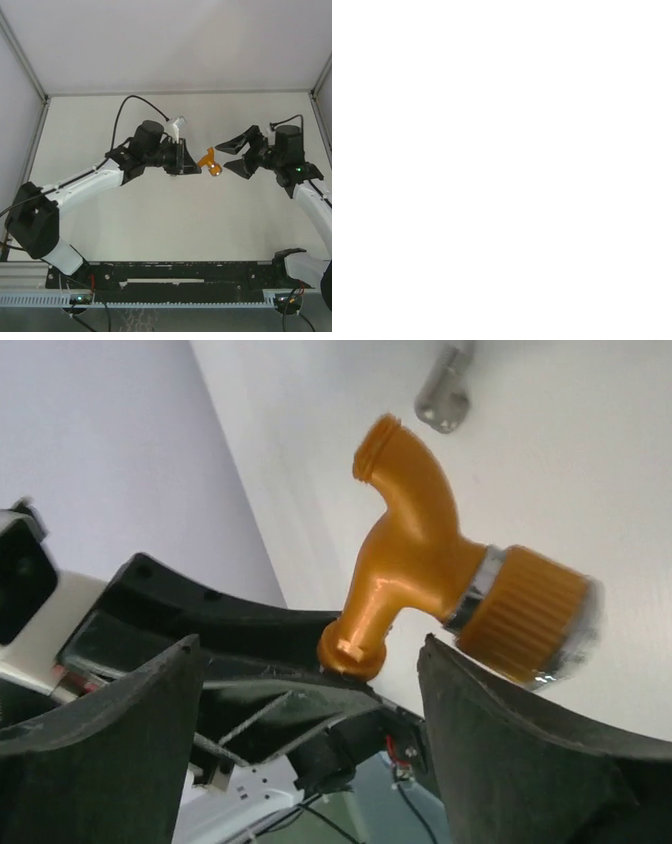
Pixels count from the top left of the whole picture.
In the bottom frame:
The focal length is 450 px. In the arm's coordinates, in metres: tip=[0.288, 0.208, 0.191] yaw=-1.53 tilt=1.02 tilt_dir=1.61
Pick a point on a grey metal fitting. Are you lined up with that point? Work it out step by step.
Grey metal fitting: at (444, 390)
Where the gripper would land if it went straight down: (650, 468)
Error right in the image ≈ -0.122 m
Error up in the image ≈ -0.010 m, after correcting for the viewing angle (in raw pixels, the point is above the landing spot)
Image right, in the arm's axes = (cos(yaw), sin(yaw)) = (cos(-1.53), sin(-1.53)) = (0.041, -0.999)
Image up, in the arm's axes = (-sin(yaw), cos(yaw)) = (0.999, 0.041)
Move = error right × image right + error up × image up = -0.122 × (0.041, -0.999) + (-0.010) × (0.999, 0.041) = (-0.015, 0.121) m
New position = tip + move = (0.288, 0.208) + (-0.015, 0.121) = (0.273, 0.329) m
Length of the move = √((-0.015)² + 0.121²) = 0.122 m
Lined up (within 0.02 m)? 0.122 ≥ 0.02, so no
